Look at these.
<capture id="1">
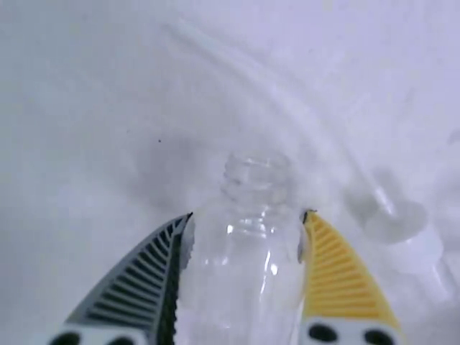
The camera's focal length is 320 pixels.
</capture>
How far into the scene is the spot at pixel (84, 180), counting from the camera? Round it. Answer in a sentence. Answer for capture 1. It's 13 centimetres away.
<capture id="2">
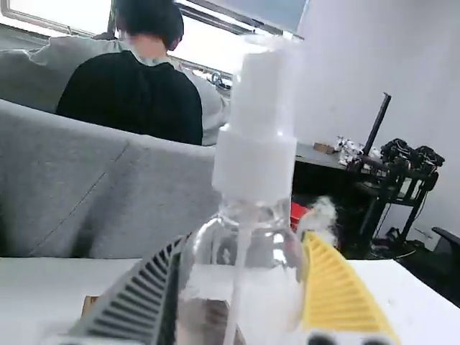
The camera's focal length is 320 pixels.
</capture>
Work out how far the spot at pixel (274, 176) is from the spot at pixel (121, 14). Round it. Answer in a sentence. My estimate is 76 centimetres.
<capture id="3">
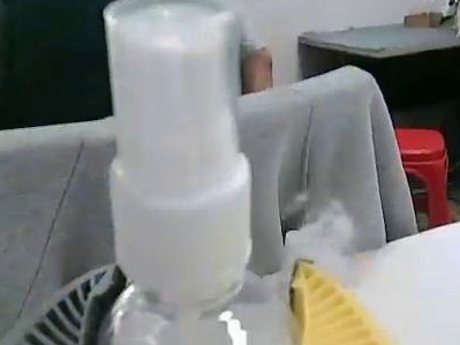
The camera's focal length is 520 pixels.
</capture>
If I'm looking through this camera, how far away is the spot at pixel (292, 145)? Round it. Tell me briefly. Roughly 52 centimetres from the viewpoint.
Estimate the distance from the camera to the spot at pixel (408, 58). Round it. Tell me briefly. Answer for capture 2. Around 246 centimetres.
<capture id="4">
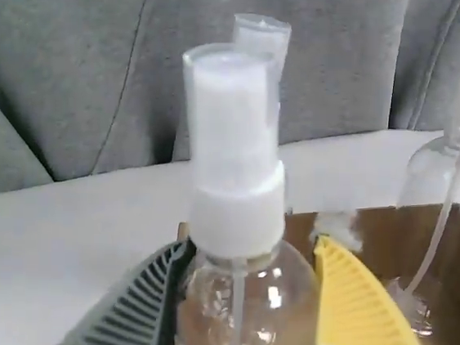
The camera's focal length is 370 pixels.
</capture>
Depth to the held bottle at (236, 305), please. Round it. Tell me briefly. Roughly 10 centimetres.
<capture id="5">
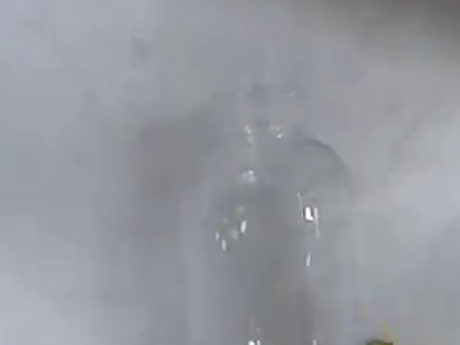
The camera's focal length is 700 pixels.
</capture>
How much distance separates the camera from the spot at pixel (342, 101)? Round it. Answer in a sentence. It's 17 centimetres away.
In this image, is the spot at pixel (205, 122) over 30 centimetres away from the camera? no
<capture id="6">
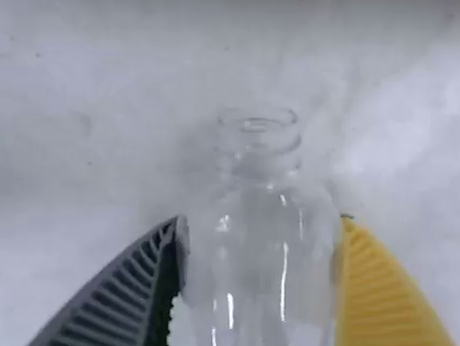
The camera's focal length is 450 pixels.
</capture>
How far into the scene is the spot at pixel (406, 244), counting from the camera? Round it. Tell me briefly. Somewhere near 13 centimetres.
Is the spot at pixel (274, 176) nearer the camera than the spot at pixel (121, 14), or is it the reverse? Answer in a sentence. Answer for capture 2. I'd say the spot at pixel (274, 176).
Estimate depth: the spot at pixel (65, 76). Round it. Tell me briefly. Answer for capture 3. Looks like 78 centimetres.
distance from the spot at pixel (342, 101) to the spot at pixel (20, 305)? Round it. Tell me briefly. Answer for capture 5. Around 9 centimetres.
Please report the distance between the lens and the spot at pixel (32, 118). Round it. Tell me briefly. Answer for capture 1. 12 centimetres, roughly.
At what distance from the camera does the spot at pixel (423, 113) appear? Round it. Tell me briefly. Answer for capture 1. Around 13 centimetres.
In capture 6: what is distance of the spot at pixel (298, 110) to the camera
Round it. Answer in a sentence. I'd say 12 centimetres.
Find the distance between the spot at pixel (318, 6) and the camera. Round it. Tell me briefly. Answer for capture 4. Somewhere near 31 centimetres.
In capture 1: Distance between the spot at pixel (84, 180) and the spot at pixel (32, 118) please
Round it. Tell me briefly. Around 3 centimetres.
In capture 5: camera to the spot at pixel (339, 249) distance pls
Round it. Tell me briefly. Maybe 17 centimetres.
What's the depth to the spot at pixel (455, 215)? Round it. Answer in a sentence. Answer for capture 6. The spot at pixel (455, 215) sits about 13 centimetres away.
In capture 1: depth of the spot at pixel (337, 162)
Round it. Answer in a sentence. That's 13 centimetres.
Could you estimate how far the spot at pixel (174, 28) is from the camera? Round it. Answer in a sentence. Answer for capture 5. It's 17 centimetres away.
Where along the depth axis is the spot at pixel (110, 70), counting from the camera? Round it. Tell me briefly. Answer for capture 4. Maybe 32 centimetres.
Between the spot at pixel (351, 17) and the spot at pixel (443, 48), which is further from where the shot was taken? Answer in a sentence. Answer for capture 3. The spot at pixel (351, 17) lies farther out.
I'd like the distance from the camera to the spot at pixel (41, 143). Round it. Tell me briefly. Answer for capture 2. 41 centimetres, roughly.
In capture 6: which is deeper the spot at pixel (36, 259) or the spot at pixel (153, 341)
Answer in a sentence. My answer is the spot at pixel (36, 259).
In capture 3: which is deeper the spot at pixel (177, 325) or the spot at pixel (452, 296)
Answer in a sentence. It would be the spot at pixel (452, 296).
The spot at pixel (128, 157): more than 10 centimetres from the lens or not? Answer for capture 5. yes
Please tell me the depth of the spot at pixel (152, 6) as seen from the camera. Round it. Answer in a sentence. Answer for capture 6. The depth is 11 centimetres.
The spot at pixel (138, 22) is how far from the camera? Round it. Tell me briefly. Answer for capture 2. 71 centimetres from the camera.
